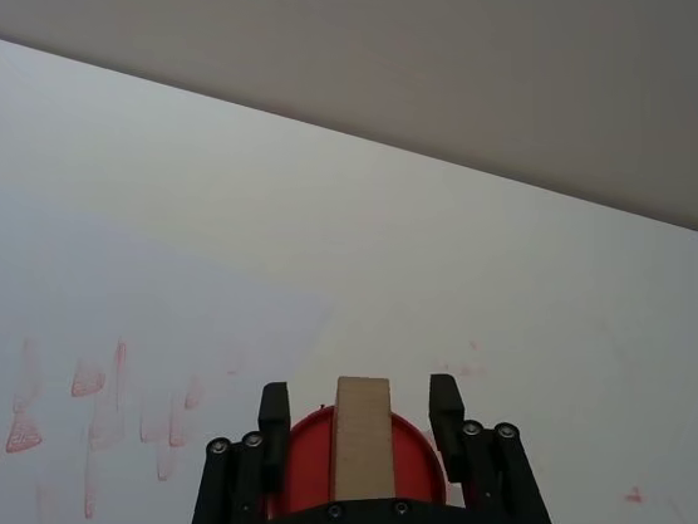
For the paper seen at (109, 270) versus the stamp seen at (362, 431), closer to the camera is the stamp.
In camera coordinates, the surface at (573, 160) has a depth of 0.35 m.
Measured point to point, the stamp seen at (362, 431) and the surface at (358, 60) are 0.29 m apart.
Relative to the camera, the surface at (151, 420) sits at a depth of 0.20 m.
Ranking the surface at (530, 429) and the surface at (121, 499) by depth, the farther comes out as the surface at (530, 429).
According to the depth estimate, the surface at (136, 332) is 0.23 m from the camera.
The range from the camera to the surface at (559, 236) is 0.33 m.
